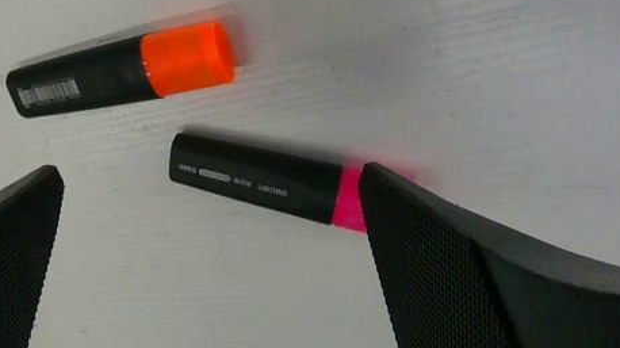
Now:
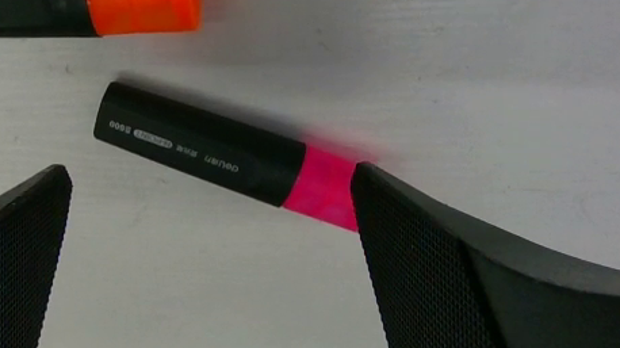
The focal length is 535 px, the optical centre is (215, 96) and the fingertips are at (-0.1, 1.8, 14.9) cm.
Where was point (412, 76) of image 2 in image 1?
[424, 94]
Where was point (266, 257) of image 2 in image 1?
[338, 279]
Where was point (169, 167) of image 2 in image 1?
[233, 198]
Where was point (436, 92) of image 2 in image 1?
[451, 106]
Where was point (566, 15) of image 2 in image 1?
[550, 19]
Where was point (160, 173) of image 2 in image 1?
[230, 207]
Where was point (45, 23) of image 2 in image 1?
[120, 93]
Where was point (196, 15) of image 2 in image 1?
[229, 70]
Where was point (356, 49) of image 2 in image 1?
[368, 78]
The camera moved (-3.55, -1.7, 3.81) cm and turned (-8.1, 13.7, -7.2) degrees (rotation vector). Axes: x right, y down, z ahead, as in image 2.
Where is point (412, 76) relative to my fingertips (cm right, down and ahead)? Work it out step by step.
Same point in image 1: (424, 94)
Lens distortion: small
Corrected for the turn = (424, 94) rotated by (8.1, -13.7, 7.2) degrees = (291, 37)
Disparity in x = 291 - 412 = -121 px
Pixels from centre = 291 - 215 = 76 px
Depth = (focal length * move right - pixels from centre * move ahead) / disparity = (535 * (-3.55) - 76 * 3.81) / (-121) = (-1899.25 - 289.56) / (-121) = -2188.81 / (-121) = 18.1 cm
Right of the camera = (x - centre x) * depth / focal length = (412 - 215) * 18.1 / 535 = 6.7 cm
Down from the camera = (y - centre y) * depth / focal length = (76 - 96) * 18.1 / 535 = -0.7 cm
From the fingertips = (right, down, depth) - fingertips = (6.7, -0.7, 18.1) - (-0.1, 1.8, 14.9) = (6.8, -2.5, 3.2) cm
Would the fingertips close on that exact spot? no
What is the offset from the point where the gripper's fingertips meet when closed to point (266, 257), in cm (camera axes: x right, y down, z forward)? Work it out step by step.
Same point in image 1: (338, 279)
Lens distortion: small
Corrected for the turn = (338, 279) rotated by (8.1, -13.7, 7.2) degrees = (188, 200)
Disparity in x = 188 - 266 = -78 px
Pixels from centre = 188 - 215 = -27 px
Depth = (focal length * move right - pixels from centre * move ahead) / disparity = (535 * (-3.55) - (-27) * 3.81) / (-78) = (-1899.25 - (-102.87)) / (-78) = -1796.38 / (-78) = 23.0 cm
Right of the camera = (x - centre x) * depth / focal length = (266 - 215) * 23.0 / 535 = 2.2 cm
Down from the camera = (y - centre y) * depth / focal length = (257 - 96) * 23.0 / 535 = 6.9 cm
From the fingertips = (right, down, depth) - fingertips = (2.2, 6.9, 23.0) - (-0.1, 1.8, 14.9) = (2.3, 5.1, 8.1) cm
Would the fingertips close on that exact spot? no
